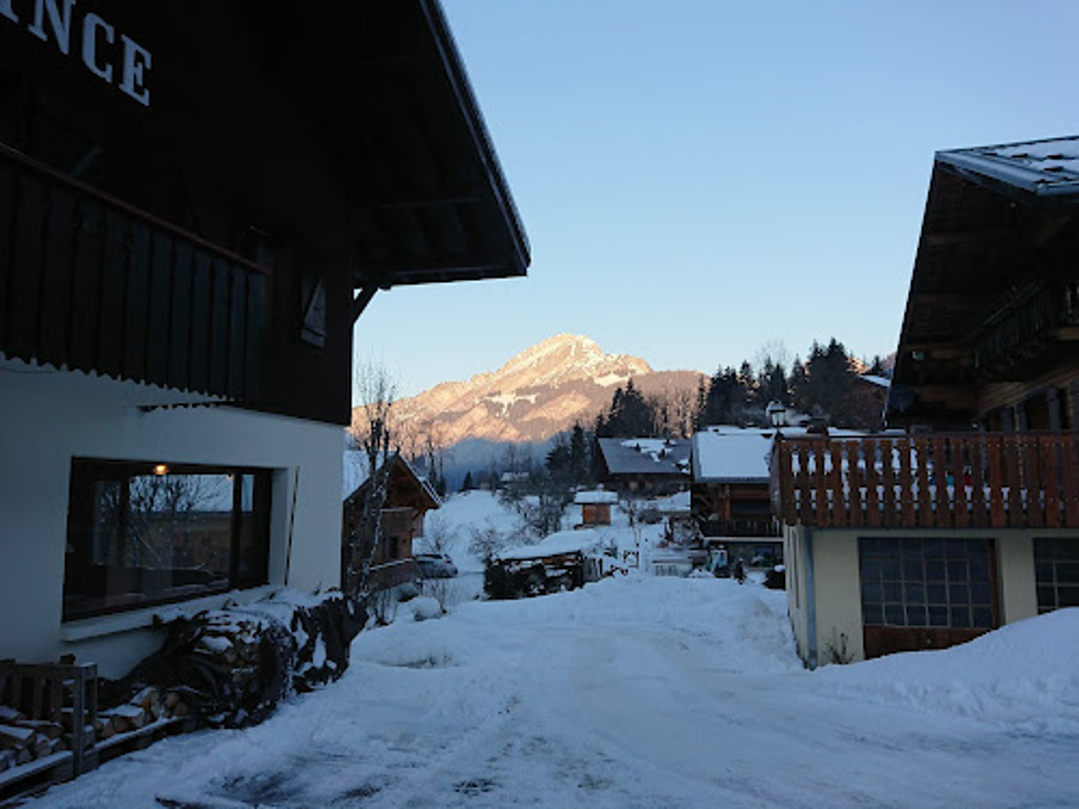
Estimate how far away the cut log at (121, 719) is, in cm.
607.4
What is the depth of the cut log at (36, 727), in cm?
535.2
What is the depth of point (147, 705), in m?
6.38
